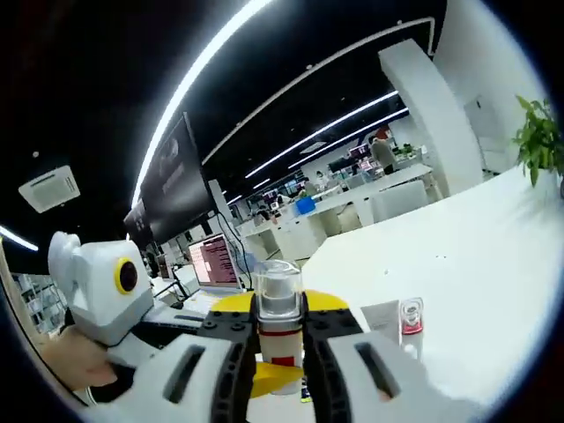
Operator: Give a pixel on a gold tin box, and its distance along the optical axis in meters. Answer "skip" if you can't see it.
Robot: skip
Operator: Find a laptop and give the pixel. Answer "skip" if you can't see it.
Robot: (213, 263)
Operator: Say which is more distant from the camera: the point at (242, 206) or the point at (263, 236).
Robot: point at (242, 206)
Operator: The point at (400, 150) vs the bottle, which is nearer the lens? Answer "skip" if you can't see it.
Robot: bottle
